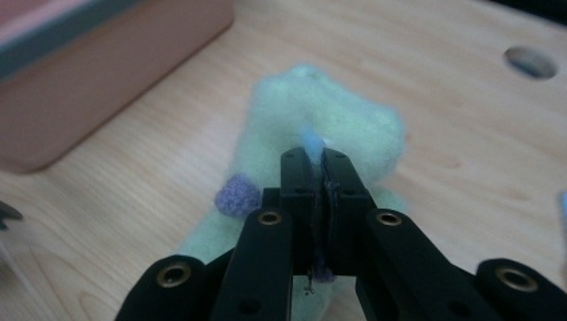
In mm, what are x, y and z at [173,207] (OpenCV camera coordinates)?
(-75, 33, 199)

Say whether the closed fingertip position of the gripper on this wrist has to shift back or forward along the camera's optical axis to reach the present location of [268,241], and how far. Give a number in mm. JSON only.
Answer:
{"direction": "back", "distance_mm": 50}

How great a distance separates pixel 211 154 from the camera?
0.222 metres

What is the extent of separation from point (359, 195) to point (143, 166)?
187 mm

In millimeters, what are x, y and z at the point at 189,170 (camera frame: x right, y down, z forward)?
(-69, 8, 214)

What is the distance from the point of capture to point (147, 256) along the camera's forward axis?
18.2cm

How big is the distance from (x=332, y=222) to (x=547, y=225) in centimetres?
21.8

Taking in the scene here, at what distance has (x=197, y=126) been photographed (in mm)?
235

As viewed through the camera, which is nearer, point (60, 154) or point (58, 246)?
point (58, 246)

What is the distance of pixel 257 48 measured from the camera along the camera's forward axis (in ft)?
0.944

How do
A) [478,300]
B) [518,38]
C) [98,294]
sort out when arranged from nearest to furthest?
[478,300] → [98,294] → [518,38]

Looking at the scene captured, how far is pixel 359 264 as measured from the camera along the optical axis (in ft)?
0.246

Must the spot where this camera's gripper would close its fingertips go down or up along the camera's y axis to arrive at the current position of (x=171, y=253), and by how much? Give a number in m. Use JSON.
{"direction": "down", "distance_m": 0.052}

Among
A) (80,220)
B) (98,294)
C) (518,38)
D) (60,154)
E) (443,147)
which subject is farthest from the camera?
(518,38)

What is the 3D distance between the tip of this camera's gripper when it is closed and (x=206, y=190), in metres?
0.114

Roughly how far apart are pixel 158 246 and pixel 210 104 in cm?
12.1

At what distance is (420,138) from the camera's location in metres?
0.239

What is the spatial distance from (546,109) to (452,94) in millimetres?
84

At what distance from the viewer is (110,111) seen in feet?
0.752

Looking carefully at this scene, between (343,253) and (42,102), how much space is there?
0.205 metres

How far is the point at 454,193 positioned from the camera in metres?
0.214

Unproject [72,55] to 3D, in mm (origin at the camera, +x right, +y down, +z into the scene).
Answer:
(-130, -65, 178)

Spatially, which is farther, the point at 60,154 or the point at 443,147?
the point at 443,147

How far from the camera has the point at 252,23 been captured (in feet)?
1.012

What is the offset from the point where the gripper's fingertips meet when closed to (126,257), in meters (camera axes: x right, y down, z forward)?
(-0.107, 0.054, 0.068)

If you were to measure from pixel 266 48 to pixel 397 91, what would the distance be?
0.434 ft

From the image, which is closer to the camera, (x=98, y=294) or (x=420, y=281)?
(x=420, y=281)
